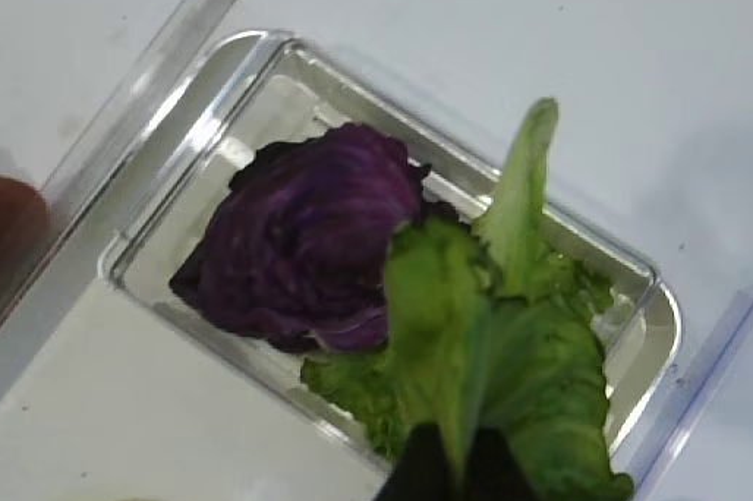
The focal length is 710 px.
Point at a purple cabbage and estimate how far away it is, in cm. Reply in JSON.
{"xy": [284, 270], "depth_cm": 30.5}
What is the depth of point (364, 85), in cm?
33.4
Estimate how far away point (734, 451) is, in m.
0.334
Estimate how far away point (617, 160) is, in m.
0.352
